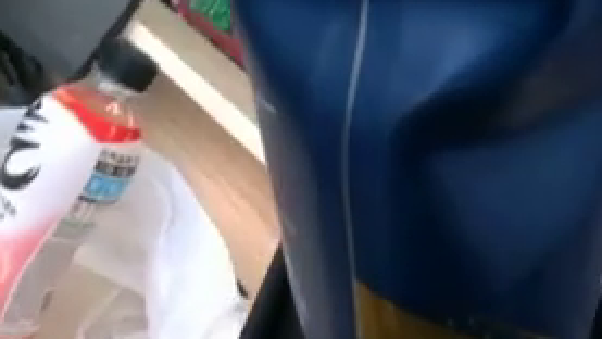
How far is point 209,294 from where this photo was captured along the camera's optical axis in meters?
0.449

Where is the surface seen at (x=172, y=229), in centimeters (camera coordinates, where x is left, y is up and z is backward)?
(8.3, -4.0, -47.3)

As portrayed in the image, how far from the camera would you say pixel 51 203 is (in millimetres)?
408

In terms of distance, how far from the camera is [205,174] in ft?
2.428

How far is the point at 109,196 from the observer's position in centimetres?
42.2

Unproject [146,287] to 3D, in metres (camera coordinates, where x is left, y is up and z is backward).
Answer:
(0.104, -0.082, -0.494)

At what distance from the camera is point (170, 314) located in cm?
46.8

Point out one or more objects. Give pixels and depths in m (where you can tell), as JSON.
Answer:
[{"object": "pouch", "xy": [433, 135]}, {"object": "bottle", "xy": [31, 222], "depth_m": 0.412}]

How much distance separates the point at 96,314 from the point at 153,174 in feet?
0.394

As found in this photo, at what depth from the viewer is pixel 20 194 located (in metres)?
0.409

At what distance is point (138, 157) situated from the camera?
1.411 feet

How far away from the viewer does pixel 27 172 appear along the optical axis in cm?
40.6
